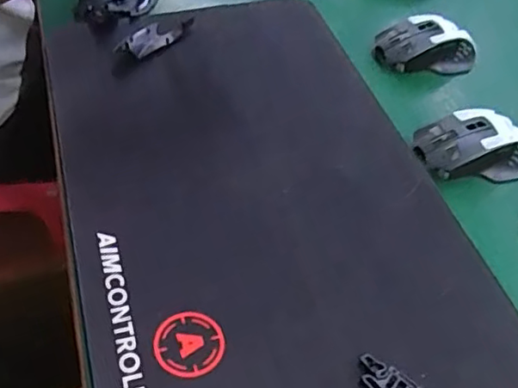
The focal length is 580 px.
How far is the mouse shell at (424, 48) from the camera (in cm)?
62.2
